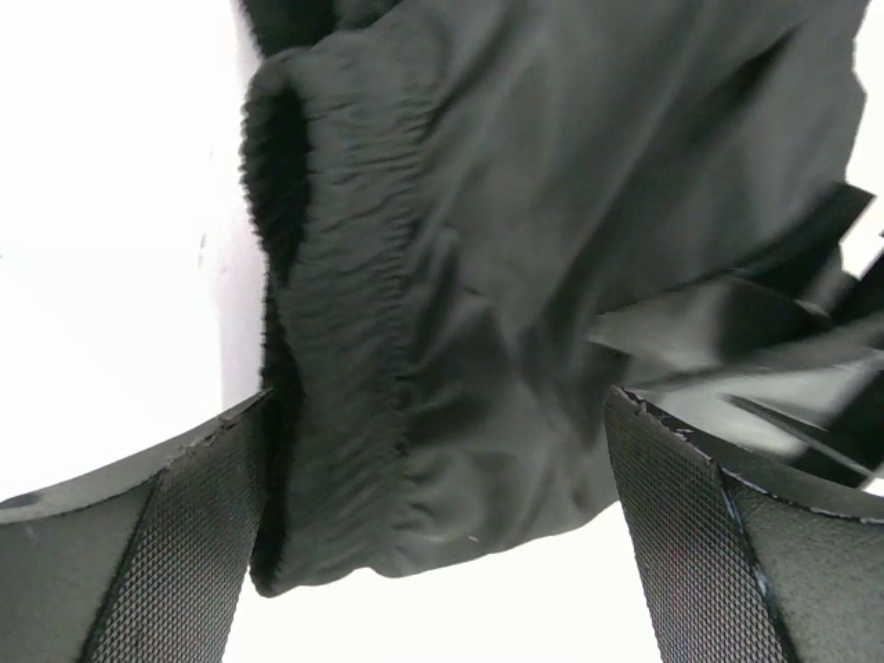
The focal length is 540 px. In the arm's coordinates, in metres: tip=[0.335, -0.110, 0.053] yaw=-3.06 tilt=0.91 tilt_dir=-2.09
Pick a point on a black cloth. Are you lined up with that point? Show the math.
Black cloth: pixel (479, 178)
Spot straight below the gripper: (422, 389)
Offset right in the image ≈ 0.031 m
Offset up in the image ≈ 0.062 m
Image right, in the arm's axes = (cos(yaw), sin(yaw)) = (cos(-3.06), sin(-3.06)) = (-0.997, -0.082)
Image up, in the arm's axes = (-sin(yaw), cos(yaw)) = (0.082, -0.997)
Move = offset right * image right + offset up * image up = 0.031 * (-0.997, -0.082) + 0.062 * (0.082, -0.997) = (-0.026, -0.064) m
New position = tip + move = (0.335, -0.110) + (-0.026, -0.064) = (0.309, -0.174) m
Distance to move = sqrt((-0.026)^2 + (-0.064)^2) = 0.069 m
Lined up (within 0.02 m)? 0.069 >= 0.02, so no
